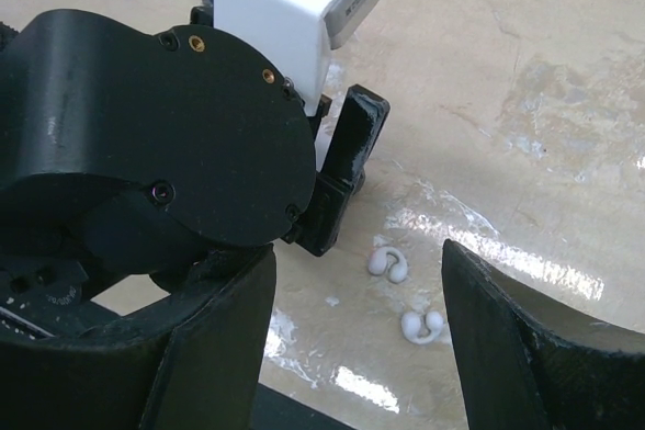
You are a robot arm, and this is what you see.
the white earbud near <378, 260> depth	297 millimeters.
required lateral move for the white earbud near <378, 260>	Right.
